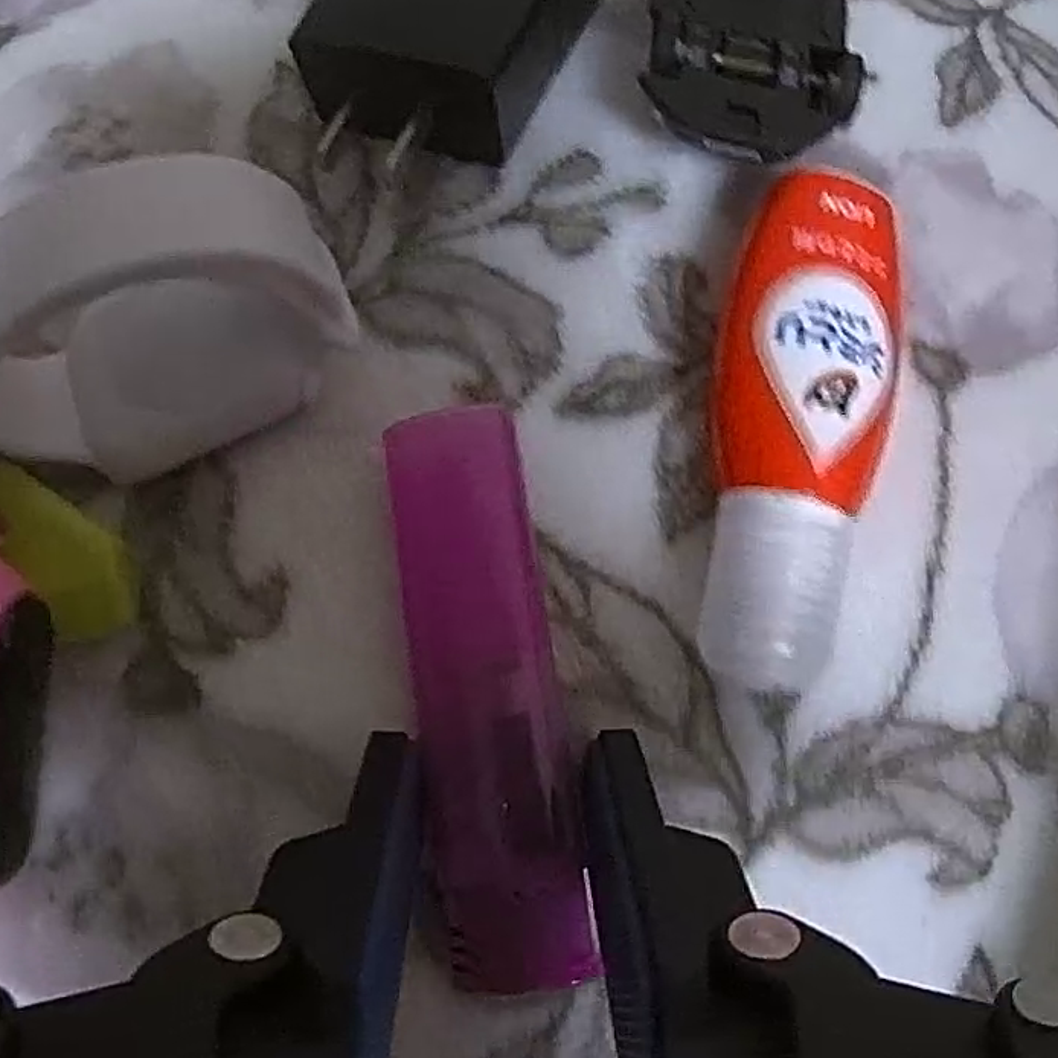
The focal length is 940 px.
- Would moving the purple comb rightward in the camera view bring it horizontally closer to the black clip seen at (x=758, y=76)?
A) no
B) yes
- B)
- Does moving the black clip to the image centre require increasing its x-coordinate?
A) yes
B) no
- B)
